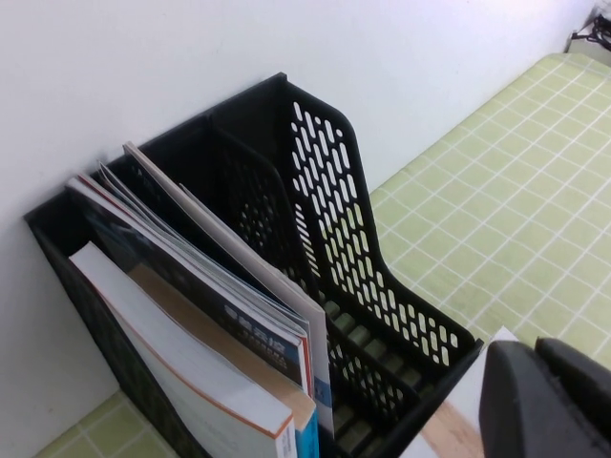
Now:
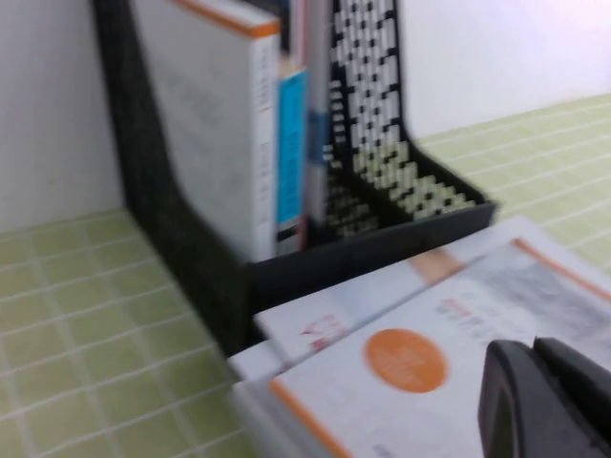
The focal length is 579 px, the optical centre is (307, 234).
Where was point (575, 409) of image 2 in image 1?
on the gripper
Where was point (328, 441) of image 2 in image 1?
out of view
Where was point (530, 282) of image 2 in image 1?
hidden
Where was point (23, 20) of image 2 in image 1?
out of view
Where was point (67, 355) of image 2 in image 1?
out of view
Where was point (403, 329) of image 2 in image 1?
out of view
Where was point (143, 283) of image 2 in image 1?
out of view
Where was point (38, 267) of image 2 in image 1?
out of view
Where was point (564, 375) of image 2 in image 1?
on the gripper
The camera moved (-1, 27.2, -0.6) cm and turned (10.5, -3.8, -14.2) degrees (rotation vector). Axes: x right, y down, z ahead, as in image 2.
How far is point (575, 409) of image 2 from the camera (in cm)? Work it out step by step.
Match in image 1: it moves with the camera, so can't triangulate
Depth ≈ 8.7 cm
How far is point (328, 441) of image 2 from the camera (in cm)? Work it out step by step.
Match in image 1: out of view, so can't triangulate
Depth ≈ 31.9 cm
